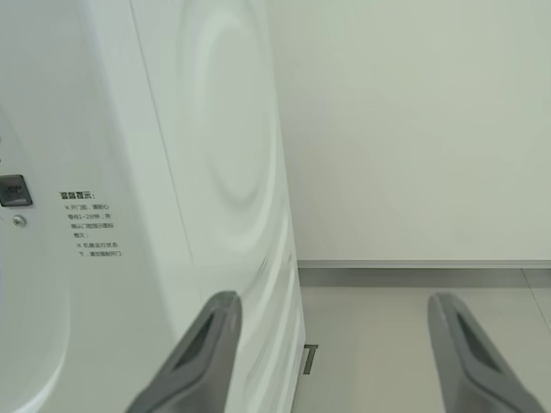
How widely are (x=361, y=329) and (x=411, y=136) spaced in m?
0.38

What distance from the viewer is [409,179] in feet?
3.02

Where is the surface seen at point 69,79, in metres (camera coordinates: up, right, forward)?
(0.069, -0.114, 0.290)

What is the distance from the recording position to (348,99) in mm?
896

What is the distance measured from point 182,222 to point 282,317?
0.38m

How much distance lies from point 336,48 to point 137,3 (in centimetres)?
59.3

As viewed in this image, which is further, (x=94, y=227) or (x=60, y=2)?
(x=94, y=227)

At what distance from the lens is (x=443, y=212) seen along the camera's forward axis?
92.9cm

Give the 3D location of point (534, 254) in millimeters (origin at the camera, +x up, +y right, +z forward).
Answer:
(-92, 519, 922)

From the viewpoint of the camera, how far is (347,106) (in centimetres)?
89.9

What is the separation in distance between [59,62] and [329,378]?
67.0 cm

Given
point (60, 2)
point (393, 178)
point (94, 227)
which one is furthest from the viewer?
point (393, 178)

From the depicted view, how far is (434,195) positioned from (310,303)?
35.6 cm

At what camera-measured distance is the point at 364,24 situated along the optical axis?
2.783 ft

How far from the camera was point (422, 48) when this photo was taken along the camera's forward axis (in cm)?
84.2

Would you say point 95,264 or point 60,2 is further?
point 95,264

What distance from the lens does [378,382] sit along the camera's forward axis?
0.77 m

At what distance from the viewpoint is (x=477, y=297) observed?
3.182ft

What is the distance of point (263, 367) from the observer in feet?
1.85

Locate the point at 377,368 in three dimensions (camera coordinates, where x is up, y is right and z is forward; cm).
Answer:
(-28.6, 18.0, 80.8)

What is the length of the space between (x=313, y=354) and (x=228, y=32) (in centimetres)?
58.8

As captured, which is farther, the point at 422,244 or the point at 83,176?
the point at 422,244

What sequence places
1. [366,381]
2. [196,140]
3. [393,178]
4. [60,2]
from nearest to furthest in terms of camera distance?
1. [60,2]
2. [196,140]
3. [366,381]
4. [393,178]
